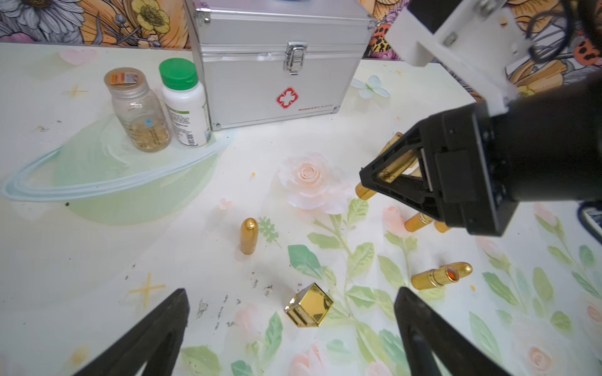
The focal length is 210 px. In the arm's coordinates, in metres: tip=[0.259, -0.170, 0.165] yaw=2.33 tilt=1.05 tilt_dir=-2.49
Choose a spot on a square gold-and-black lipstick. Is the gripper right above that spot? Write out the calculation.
Square gold-and-black lipstick: pixel (308, 304)
Where the gripper would land: (266, 316)
Gap right in the image ≈ 0.029 m
Gap up in the image ≈ 0.006 m
Image right, in the arm's axes = (cos(yaw), sin(yaw)) = (cos(2.33), sin(2.33)) = (-0.688, 0.725)
Image up, in the arm's axes = (-sin(yaw), cos(yaw)) = (-0.725, -0.688)
Move = gap right · image right + gap up · image up = 0.029 · (-0.688, 0.725) + 0.006 · (-0.725, -0.688) = (-0.024, 0.017) m
New position = tip + move = (0.259, -0.170) + (-0.024, 0.017) = (0.235, -0.153) m
Length of the move = √((-0.024)² + 0.017²) = 0.029 m
Lined up (within 0.02 m)? 0.029 ≥ 0.02, so no
